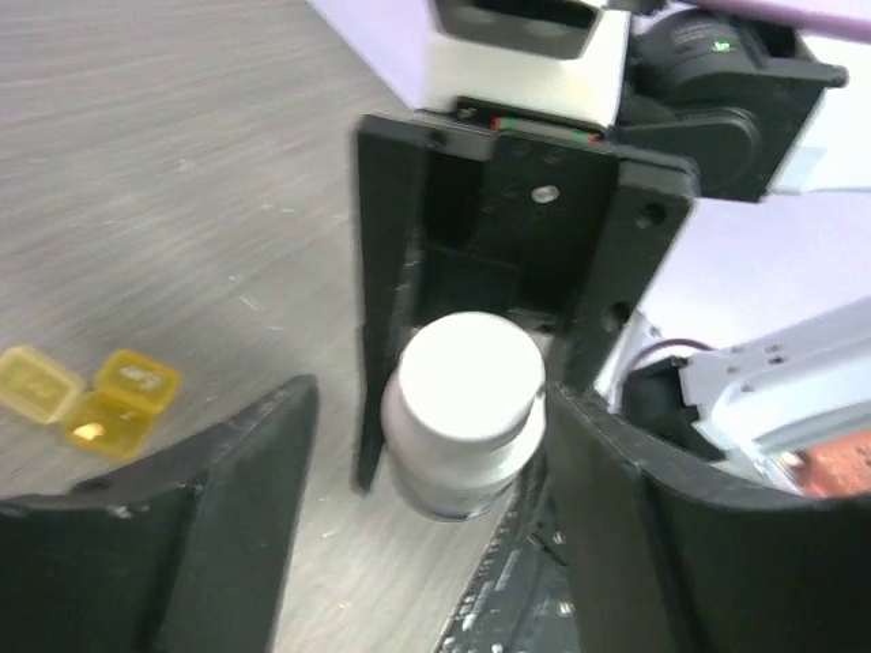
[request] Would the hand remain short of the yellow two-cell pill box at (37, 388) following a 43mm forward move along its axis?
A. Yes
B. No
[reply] A
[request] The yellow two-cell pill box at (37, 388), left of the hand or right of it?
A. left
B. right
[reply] A
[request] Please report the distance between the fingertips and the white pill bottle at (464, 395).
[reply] 12mm
